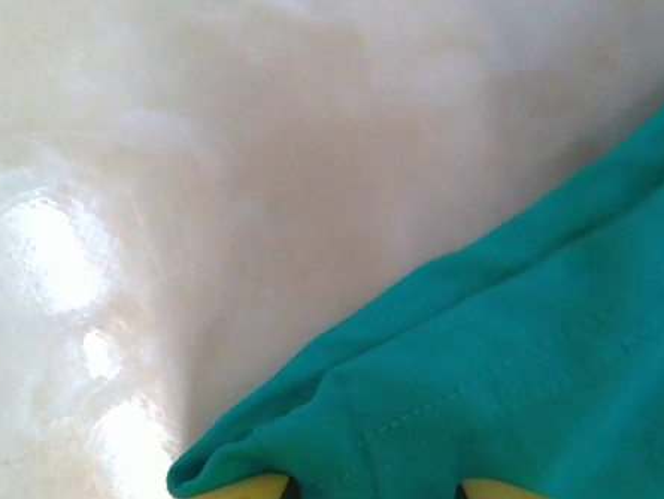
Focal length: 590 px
The depth of the doubled hem at column 397, row 428 is 86 mm.
The estimated depth of point column 381, row 372 from the camera is 86 mm.
The distance separating point column 237, row 245 and the doubled hem at column 397, row 428 is roughly 36 mm.
In camera coordinates, point column 237, row 245 has a depth of 90 mm.
A string stretched from point column 478, row 194 to point column 44, row 88 would measure 65 mm.
The estimated depth of point column 381, row 154 from the camera is 89 mm.
The distance from point column 381, row 154 to point column 381, row 372 is 33 mm.
From where the picture was taken, point column 44, row 88 is about 89 mm away.
